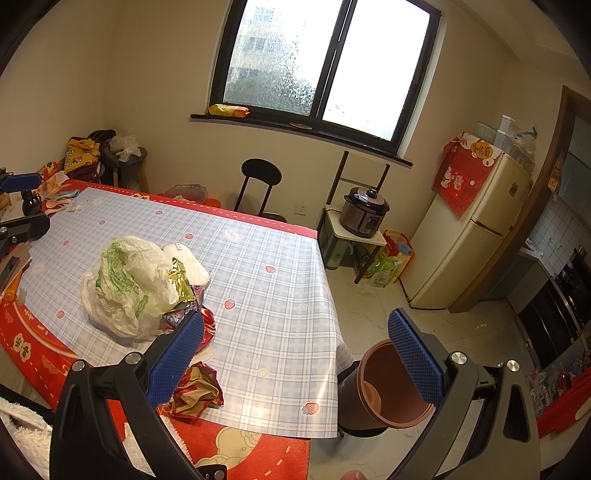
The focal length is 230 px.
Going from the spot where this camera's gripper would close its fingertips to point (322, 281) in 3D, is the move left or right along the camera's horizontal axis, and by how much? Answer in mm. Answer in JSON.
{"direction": "right", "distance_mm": 74}

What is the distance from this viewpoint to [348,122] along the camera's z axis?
1441 millimetres

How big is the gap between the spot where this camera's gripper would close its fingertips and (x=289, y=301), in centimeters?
43.1

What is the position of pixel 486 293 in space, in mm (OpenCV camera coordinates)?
(2144, 544, 1811)

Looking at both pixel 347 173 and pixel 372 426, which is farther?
pixel 347 173

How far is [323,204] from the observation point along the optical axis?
5.616 ft

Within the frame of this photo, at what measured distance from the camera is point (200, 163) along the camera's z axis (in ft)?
4.59

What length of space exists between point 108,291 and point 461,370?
448mm

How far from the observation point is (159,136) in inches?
48.30

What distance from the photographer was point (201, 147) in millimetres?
1331

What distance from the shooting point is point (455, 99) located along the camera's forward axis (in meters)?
1.10

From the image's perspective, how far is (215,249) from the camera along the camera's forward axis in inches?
24.65

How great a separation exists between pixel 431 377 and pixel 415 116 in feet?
5.93

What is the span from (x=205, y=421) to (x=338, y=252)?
149.6 centimetres

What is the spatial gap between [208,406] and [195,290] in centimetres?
23.9

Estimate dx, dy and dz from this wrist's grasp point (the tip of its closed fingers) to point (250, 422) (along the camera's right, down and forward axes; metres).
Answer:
(-0.079, 0.280, 0.177)

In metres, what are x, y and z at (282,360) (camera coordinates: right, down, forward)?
(-0.024, 0.235, 0.420)

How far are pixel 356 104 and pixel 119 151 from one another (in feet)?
5.32

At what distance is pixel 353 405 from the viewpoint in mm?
450

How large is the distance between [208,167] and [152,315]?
4.303 ft

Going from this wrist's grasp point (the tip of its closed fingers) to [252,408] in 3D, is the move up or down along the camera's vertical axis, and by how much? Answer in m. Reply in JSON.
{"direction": "down", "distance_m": 0.261}

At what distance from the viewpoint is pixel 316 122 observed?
140.1 cm

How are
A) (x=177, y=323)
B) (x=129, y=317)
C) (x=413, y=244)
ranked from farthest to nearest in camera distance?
(x=413, y=244) → (x=177, y=323) → (x=129, y=317)

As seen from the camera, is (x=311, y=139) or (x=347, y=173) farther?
(x=347, y=173)

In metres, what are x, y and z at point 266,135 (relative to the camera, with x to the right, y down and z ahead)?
(-0.176, -0.704, 1.333)

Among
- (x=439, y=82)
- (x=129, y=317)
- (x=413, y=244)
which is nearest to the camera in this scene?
(x=129, y=317)
